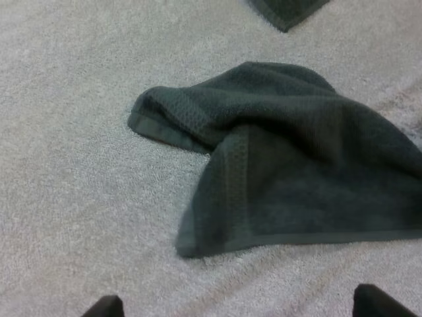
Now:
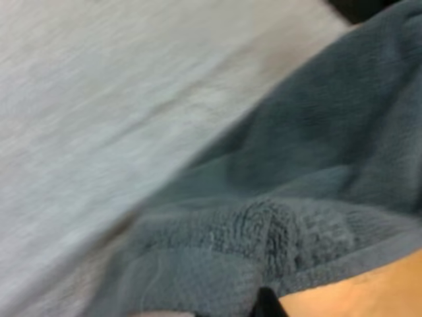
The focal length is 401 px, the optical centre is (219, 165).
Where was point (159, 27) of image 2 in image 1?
[338, 55]
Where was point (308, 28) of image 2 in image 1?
out of view
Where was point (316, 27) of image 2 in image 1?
out of view
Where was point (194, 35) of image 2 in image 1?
[374, 61]
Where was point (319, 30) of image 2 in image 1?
out of view
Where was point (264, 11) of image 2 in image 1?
out of view
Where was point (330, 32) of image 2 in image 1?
out of view
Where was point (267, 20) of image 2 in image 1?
out of view
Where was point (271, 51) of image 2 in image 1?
out of view
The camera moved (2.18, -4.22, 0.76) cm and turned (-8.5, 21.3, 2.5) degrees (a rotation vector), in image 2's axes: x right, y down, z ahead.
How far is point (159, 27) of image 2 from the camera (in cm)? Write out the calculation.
Match in image 1: (338, 55)
Lens distortion: small
Without the rotation = (338, 55) rotated by (8.5, -21.3, -2.5) degrees = (181, -9)
Shift in y = -9 - 27 = -36 px
Pixels from centre = -9 - 165 = -174 px
Depth = (focal length · move down - pixels from centre · move ahead) / shift = (401 · (-4.22) - (-174) · 0.76) / (-36) = (-1692.22 - (-132.24)) / (-36) = -1559.98 / (-36) = 43.3 cm
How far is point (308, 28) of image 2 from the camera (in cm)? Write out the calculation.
Match in image 1: out of view, so can't triangulate
Depth ≈ 55.9 cm
